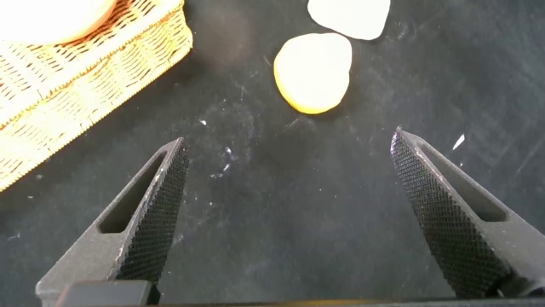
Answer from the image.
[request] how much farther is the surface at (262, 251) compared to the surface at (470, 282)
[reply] 158 mm.
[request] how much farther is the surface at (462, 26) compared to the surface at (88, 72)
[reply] 132 mm.
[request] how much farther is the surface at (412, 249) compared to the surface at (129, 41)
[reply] 36 mm.
